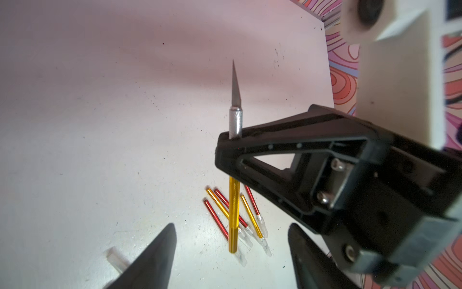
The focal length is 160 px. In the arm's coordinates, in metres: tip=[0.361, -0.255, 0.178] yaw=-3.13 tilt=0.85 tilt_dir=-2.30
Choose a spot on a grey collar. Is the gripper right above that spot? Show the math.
Grey collar: at (235, 120)
Going straight down, the gripper lands at: (159, 193)
Gap right in the image ≈ 0.000 m
Gap up in the image ≈ 0.063 m
Image right, in the arm's axes = (cos(yaw), sin(yaw)) = (cos(-3.13), sin(-3.13)) = (-1.000, -0.012)
Image up, in the arm's axes = (-sin(yaw), cos(yaw)) = (0.012, -1.000)
Move = gap right * image right + gap up * image up = 0.000 * (-1.000, -0.012) + 0.063 * (0.012, -1.000) = (0.001, -0.063) m
New position = tip + move = (0.361, -0.255) + (0.001, -0.063) = (0.362, -0.318) m
Length of the move = sqrt(0.001^2 + (-0.063)^2) = 0.063 m
Lined up (within 0.02 m)? 0.063 >= 0.02, so no
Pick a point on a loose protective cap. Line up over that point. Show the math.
Loose protective cap: at (116, 257)
Going straight down, the gripper lands at: (159, 193)
Gap right in the image ≈ -0.045 m
Gap up in the image ≈ -0.065 m
Image right, in the arm's axes = (cos(yaw), sin(yaw)) = (cos(-3.13), sin(-3.13)) = (-1.000, -0.012)
Image up, in the arm's axes = (-sin(yaw), cos(yaw)) = (0.012, -1.000)
Move = gap right * image right + gap up * image up = -0.045 * (-1.000, -0.012) + (-0.065) * (0.012, -1.000) = (0.044, 0.066) m
New position = tip + move = (0.361, -0.255) + (0.044, 0.066) = (0.405, -0.189) m
Length of the move = sqrt(0.044^2 + 0.066^2) = 0.079 m
Lined up before moving (within 0.02 m)? 0.079 >= 0.02, so no
